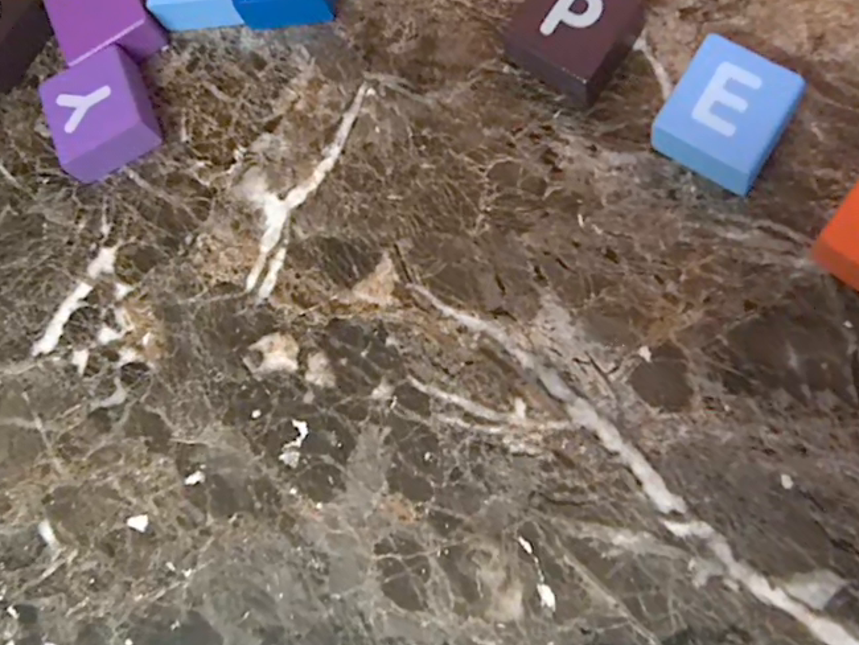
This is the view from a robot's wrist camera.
Input: What is the depth value of the blue block at (722,122) in cm? A rough figure will do.
Output: 24 centimeters
Input: In the real world, how wide is the blue block at (722,122) in cm? A rough figure will do.
Output: 3 centimeters
